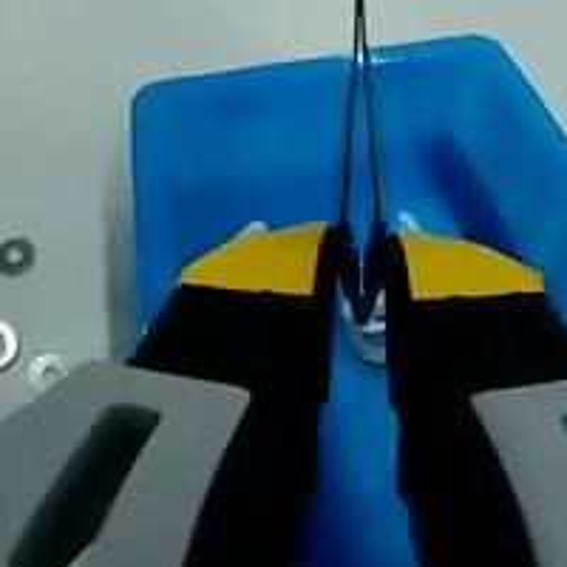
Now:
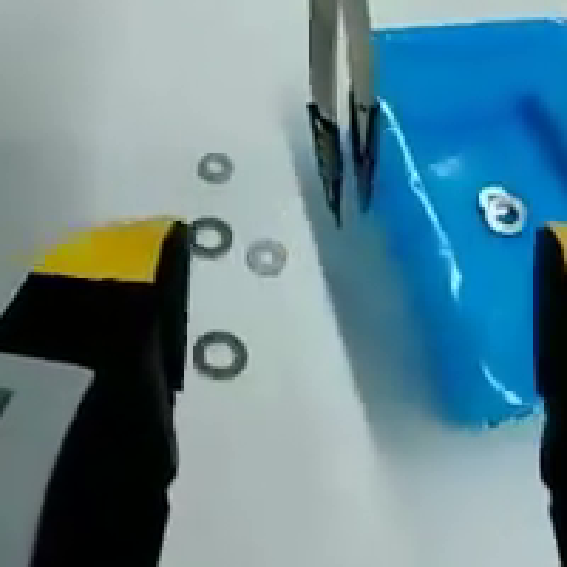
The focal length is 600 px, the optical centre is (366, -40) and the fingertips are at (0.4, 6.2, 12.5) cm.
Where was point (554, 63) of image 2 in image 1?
[462, 92]
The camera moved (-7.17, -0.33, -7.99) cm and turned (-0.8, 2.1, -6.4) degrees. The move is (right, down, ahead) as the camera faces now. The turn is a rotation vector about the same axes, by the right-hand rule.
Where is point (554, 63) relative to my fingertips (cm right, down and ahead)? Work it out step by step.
Match in image 1: (462, 92)
Lens distortion: small
With the camera's turn undone = (462, 92) rotated by (0.8, -2.1, 6.4) degrees = (425, 91)
Shift in x = 425 − 554 = -129 px
Pixels from centre = 425 − 366 = 59 px
Depth = (focal length × move right − pixels from centre × move ahead) / shift = (600 × (-7.17) − 59 × (-7.99)) / (-129) = (-4302 − (-471.41)) / (-129) = -3830.59 / (-129) = 29.7 cm
Right of the camera ≈ 9.8 cm
Down from the camera ≈ 5.4 cm
From the fingertips = (right, down, depth) − fingertips = (9.8, 5.4, 29.7) − (0.4, 6.2, 12.5) = (9.4, -0.8, 17.2) cm
Is that point where the fingertips would close? no
